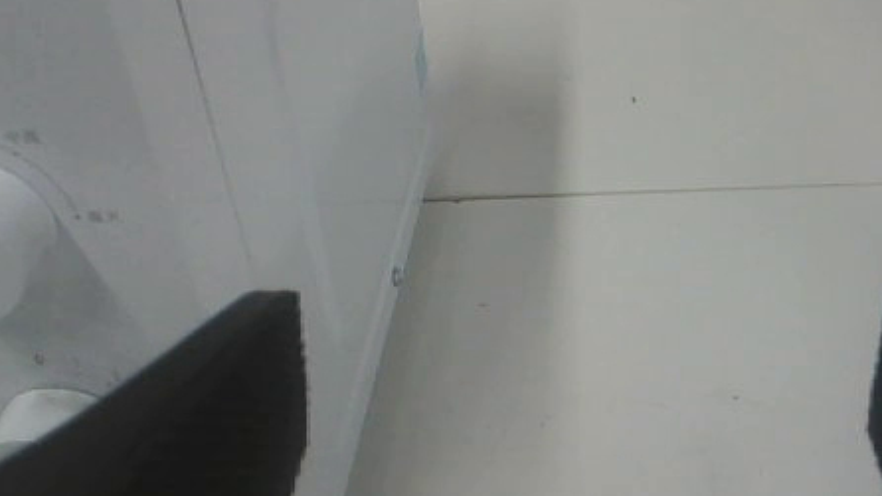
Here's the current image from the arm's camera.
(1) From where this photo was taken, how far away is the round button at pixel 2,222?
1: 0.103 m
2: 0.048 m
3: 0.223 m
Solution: 3
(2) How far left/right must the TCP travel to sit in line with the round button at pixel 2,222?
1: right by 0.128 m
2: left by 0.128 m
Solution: 2
